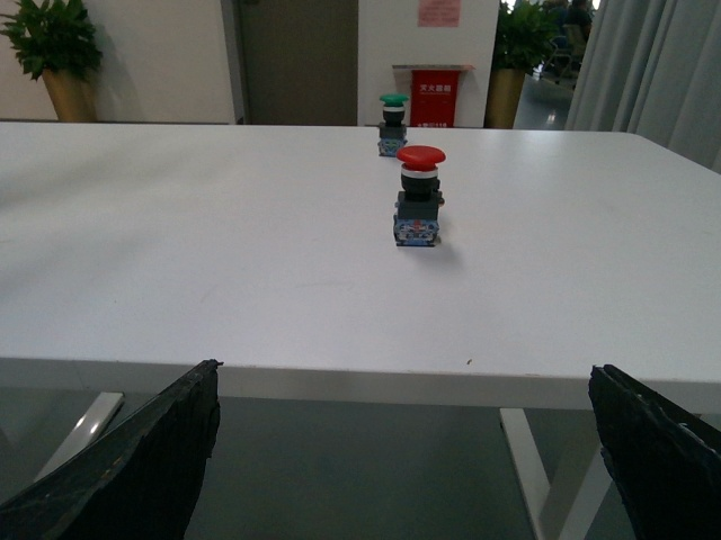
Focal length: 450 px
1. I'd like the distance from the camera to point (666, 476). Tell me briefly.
Roughly 7.7 cm from the viewpoint.
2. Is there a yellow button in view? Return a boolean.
False
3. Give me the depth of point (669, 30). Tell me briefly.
Depth: 121.3 cm.
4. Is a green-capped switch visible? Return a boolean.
True
